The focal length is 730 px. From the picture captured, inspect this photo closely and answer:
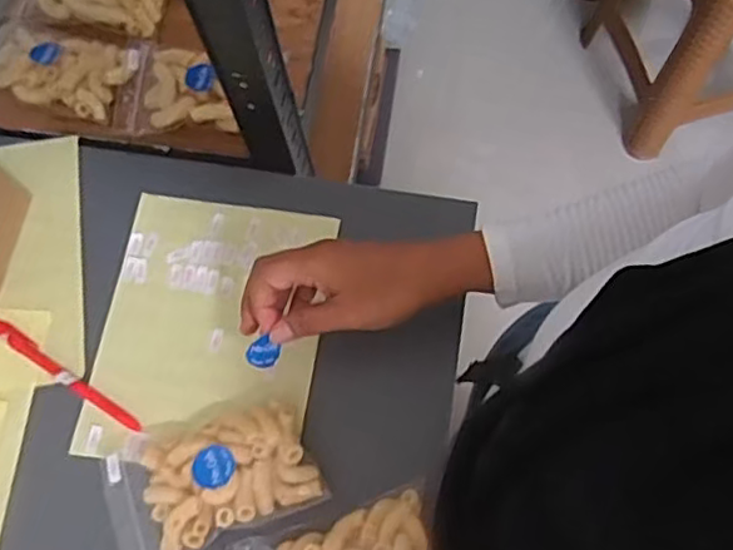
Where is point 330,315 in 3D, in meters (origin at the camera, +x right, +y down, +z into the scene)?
(-0.022, 0.026, 0.483)

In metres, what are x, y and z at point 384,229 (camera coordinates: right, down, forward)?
(0.016, -0.037, 0.598)

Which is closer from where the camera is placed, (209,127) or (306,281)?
(306,281)

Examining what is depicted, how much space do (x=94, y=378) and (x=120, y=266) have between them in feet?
0.291

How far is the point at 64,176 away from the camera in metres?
0.617

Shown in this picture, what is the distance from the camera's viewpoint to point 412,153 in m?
2.046

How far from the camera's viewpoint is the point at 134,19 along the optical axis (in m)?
0.680

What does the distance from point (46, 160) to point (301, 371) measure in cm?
27.4

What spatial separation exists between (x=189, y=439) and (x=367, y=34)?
80.1 centimetres

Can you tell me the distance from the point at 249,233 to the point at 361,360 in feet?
0.446

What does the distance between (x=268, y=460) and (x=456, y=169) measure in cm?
164.7

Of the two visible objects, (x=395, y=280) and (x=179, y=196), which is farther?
(x=179, y=196)

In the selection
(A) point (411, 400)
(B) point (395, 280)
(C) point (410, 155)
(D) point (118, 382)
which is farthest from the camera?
(C) point (410, 155)

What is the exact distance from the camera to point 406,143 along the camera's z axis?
6.622ft

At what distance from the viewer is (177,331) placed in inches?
22.71

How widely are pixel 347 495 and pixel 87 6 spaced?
0.486 metres

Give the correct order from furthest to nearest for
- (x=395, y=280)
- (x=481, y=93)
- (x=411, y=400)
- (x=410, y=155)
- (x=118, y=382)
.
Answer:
(x=410, y=155) > (x=481, y=93) > (x=411, y=400) > (x=118, y=382) > (x=395, y=280)

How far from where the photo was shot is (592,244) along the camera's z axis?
0.472 m

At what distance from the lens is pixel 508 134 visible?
197.0 centimetres

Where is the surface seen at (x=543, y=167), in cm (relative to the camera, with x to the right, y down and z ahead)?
(50.9, -31.0, 204.7)

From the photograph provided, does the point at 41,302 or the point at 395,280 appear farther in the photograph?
the point at 41,302

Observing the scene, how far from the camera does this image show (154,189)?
612 mm

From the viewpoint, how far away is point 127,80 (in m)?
0.646
